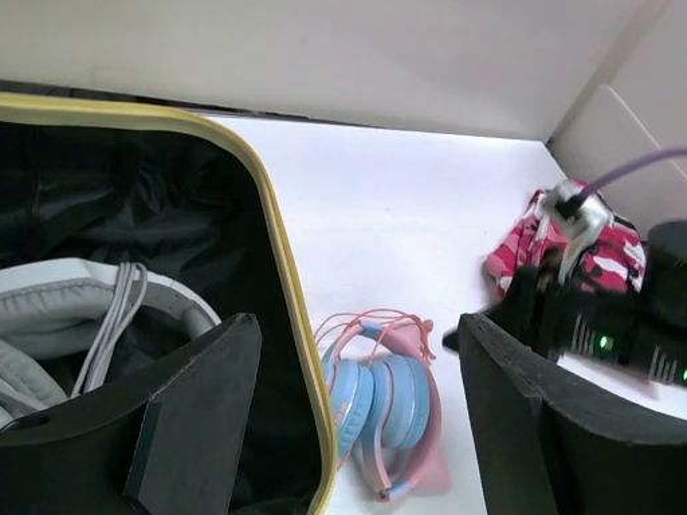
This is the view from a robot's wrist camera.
Find the depth of the spot at (3,478). I need it in centimetres. Round it.
5

Give me the range from the camera to the spot at (152,287). I need it in centimetres. Round it.
45

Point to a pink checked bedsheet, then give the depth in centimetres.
not in view

Where along the depth axis is the white headphones near (65,311), counting from the camera (centimetres)? Round it.
41

